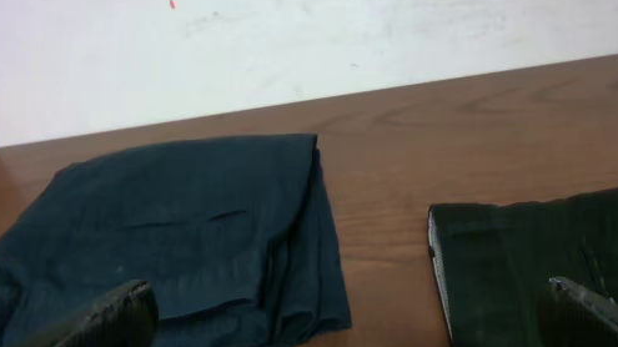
Q1. left or right of the gripper, the navy garment @ (x=197, y=216)?
A: right B: left
A1. B

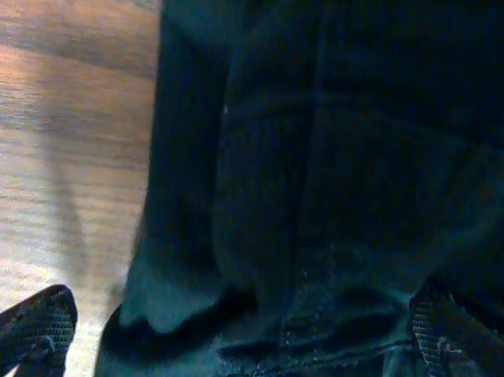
Q2. left or right of the gripper, the garment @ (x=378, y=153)?
A: left B: right
A2. B

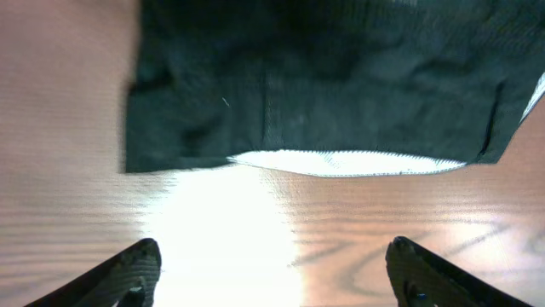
Q3. left or right of the gripper, the black garment @ (x=394, y=76)?
A: right B: left
A3. A

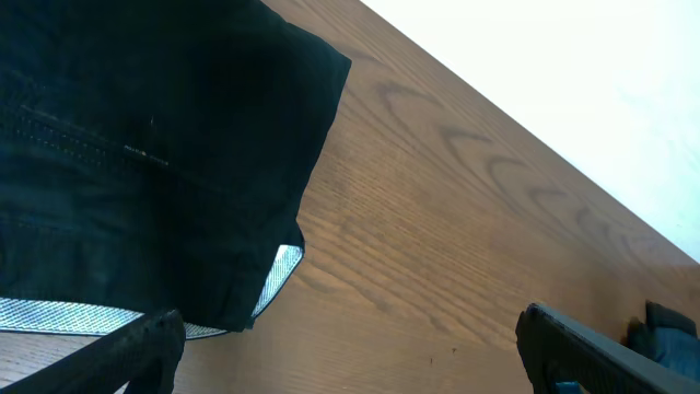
Q4. left or right of the gripper, the black garment @ (x=171, y=96)?
A: right B: left
A4. B

